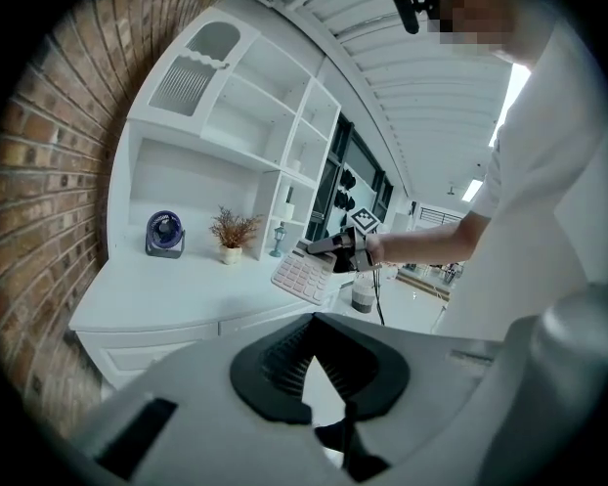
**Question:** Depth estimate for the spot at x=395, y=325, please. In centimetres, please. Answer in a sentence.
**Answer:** From where the picture was taken, the spot at x=395, y=325 is about 171 cm away.

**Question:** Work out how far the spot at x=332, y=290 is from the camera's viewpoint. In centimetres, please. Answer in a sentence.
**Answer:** Measured from the camera, the spot at x=332, y=290 is 73 cm away.

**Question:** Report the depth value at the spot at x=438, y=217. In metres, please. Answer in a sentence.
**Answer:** In camera coordinates, the spot at x=438, y=217 has a depth of 4.52 m.

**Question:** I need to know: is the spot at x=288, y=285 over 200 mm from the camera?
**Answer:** Yes.

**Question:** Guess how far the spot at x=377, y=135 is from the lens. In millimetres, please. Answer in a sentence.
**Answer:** Relative to the camera, the spot at x=377, y=135 sits at a depth of 1955 mm.

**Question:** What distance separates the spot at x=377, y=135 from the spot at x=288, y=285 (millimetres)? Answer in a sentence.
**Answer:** The vector from the spot at x=377, y=135 to the spot at x=288, y=285 has a length of 2788 mm.

